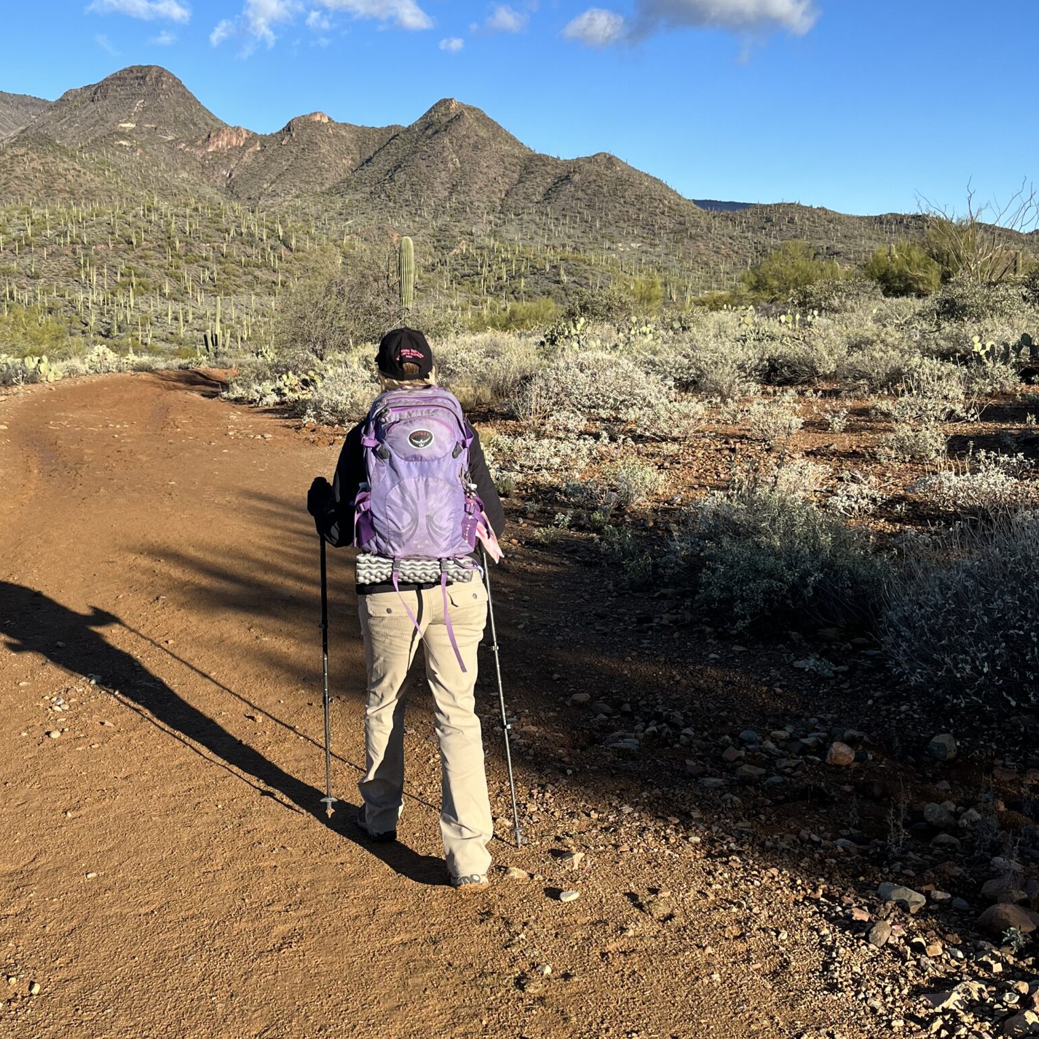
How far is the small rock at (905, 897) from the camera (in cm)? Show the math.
Edges: (878, 885), (926, 907)
Real span: about 18.4 cm
Span in the image = sqrt((926 - 878)^2 + (907 - 885)^2) = 53 px
Focal length: about 960 px
Depth = focal length * real span / span in the image = 960 * 18.4 / 53 = 333.3 cm
